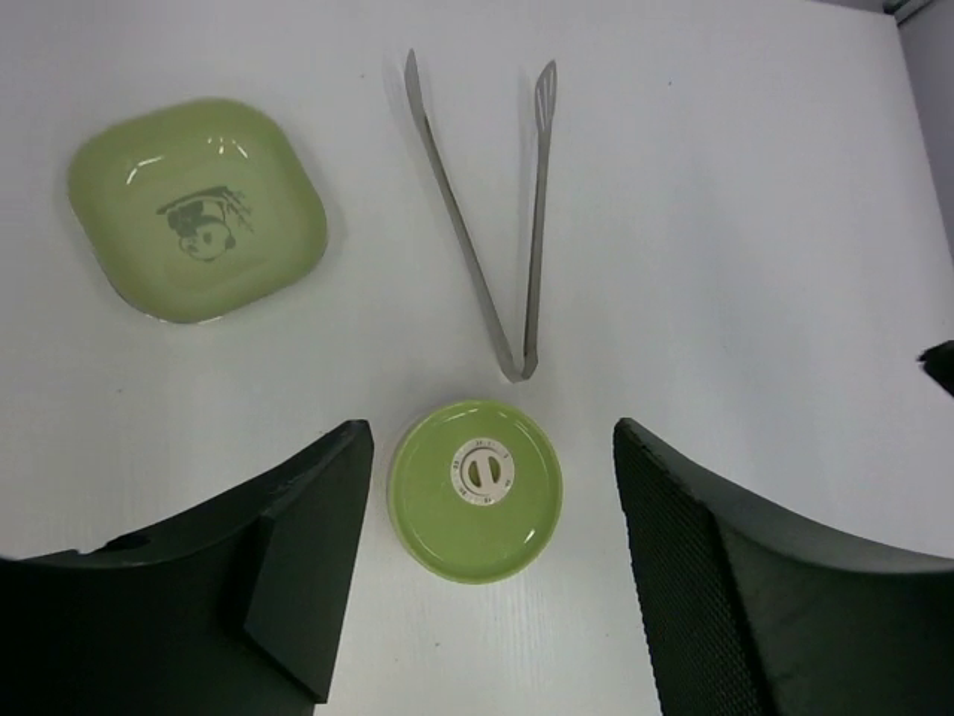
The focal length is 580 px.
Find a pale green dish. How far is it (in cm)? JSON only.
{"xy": [197, 205], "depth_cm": 41.0}
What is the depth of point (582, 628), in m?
0.45
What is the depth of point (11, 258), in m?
0.37
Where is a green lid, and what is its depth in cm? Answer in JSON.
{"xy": [474, 488], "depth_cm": 37.1}
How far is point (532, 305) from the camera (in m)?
0.48
